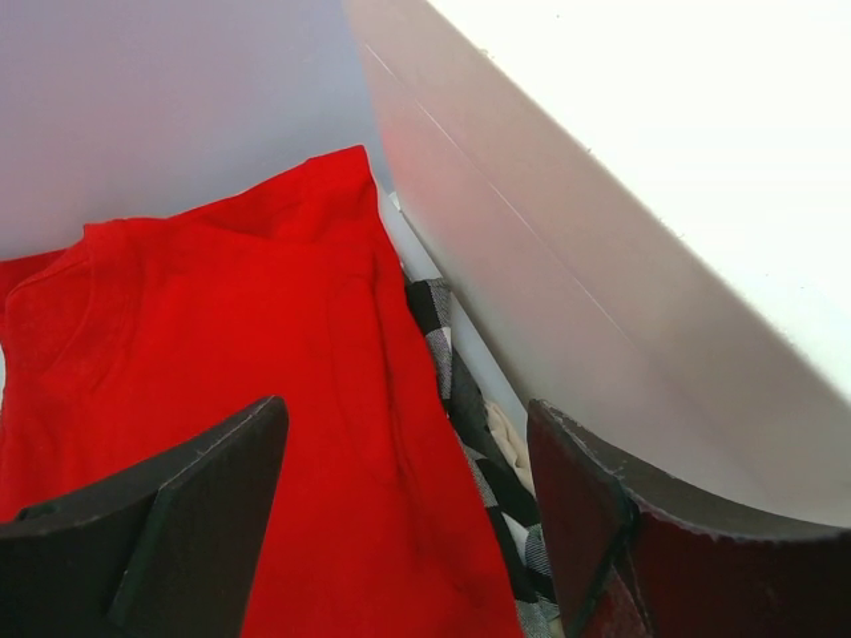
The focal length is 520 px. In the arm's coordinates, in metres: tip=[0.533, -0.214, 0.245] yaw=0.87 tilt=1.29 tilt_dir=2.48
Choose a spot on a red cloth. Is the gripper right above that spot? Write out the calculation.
Red cloth: at (142, 332)
Going straight down, the gripper lands at: (445, 467)
Error right in the picture ≈ -0.186 m
Error up in the picture ≈ 0.089 m
Picture right, in the arm's axes = (cos(yaw), sin(yaw)) = (cos(0.87), sin(0.87)) = (0.645, 0.764)
Picture up, in the arm's axes = (-sin(yaw), cos(yaw)) = (-0.764, 0.645)
Move = error right × picture right + error up × picture up = -0.186 × (0.645, 0.764) + 0.089 × (-0.764, 0.645) = (-0.188, -0.085) m
Goal = tip + move = (0.533, -0.214) + (-0.188, -0.085) = (0.345, -0.299) m
Length of the move = √((-0.188)² + (-0.085)²) = 0.206 m
Lined up (within 0.02 m)? 0.206 ≥ 0.02, so no
